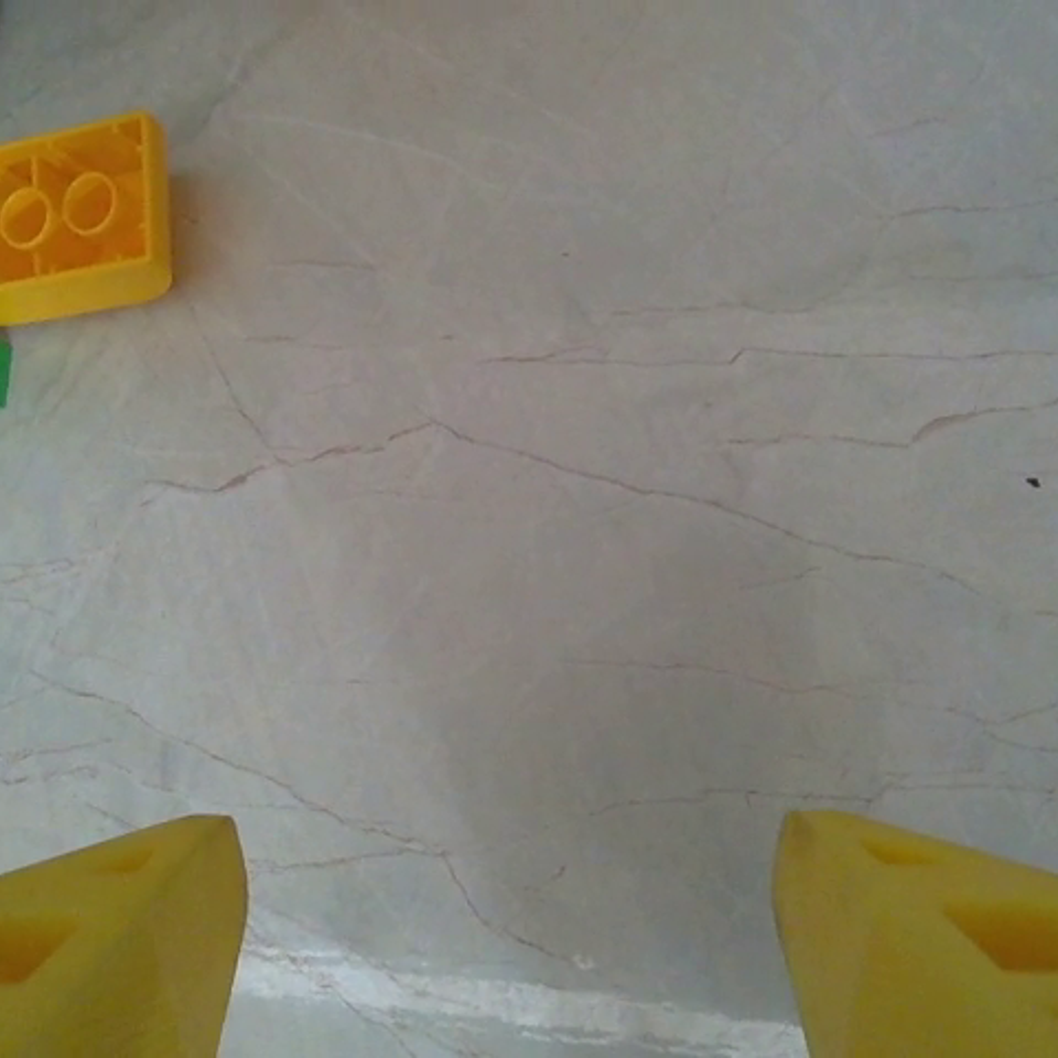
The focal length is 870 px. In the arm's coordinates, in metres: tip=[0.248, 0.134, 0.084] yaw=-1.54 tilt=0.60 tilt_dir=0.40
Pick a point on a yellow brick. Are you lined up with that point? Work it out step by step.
Yellow brick: pixel (29, 217)
Where the gripper would land if lowered vertically: (597, 752)
Gap right in the picture ≈ -0.115 m
Gap up in the picture ≈ 0.110 m
Picture right, in the arm's axes = (cos(yaw), sin(yaw)) = (cos(-1.54), sin(-1.54)) = (0.031, -1.000)
Picture up, in the arm's axes = (-sin(yaw), cos(yaw)) = (1.000, 0.031)
Move = gap right × picture right + gap up × picture up = -0.115 × (0.031, -1.000) + 0.110 × (1.000, 0.031) = (0.106, 0.118) m
New position = tip + move = (0.248, 0.134) + (0.106, 0.118) = (0.354, 0.252) m
Length of the move = √(0.106² + 0.118²) = 0.159 m
Lined up (within 0.02 m)? 0.159 ≥ 0.02, so no
